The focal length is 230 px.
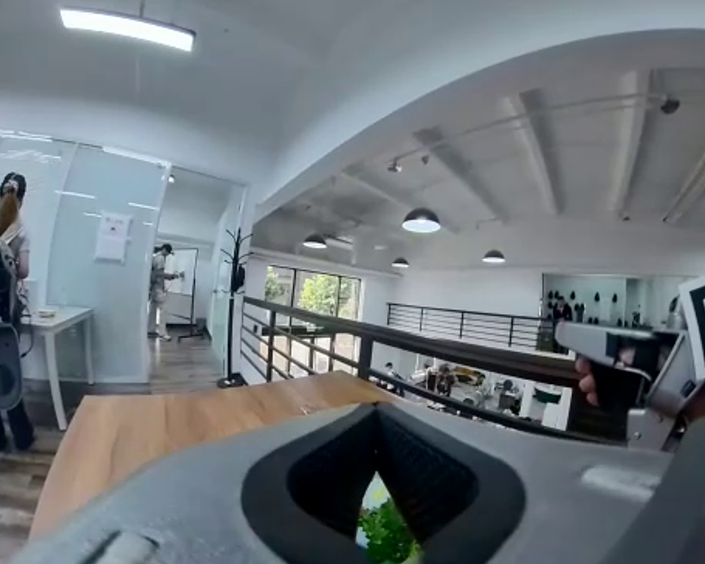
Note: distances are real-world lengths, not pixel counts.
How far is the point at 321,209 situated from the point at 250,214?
3633 mm

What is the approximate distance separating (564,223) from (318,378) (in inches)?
261.83

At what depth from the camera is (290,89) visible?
2.308 meters

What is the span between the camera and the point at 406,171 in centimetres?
410.9

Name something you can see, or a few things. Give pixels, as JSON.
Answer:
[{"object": "flower", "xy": [386, 536]}]

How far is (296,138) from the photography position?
234.7cm

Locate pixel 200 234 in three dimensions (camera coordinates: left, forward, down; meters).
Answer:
(3.060, 4.332, -0.953)

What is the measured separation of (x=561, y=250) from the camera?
14.788 ft

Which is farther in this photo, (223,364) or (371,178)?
(371,178)

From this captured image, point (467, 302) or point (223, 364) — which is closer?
point (223, 364)

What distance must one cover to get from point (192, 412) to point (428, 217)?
291.5cm

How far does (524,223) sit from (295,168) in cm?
587.7

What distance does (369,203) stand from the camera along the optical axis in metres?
5.637

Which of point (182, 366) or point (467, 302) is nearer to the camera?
point (182, 366)

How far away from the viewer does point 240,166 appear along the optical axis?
8.740ft

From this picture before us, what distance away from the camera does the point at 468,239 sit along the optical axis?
6227mm

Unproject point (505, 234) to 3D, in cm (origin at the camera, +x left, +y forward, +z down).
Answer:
(-411.0, 549.8, -131.7)

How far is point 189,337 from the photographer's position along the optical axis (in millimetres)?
4195
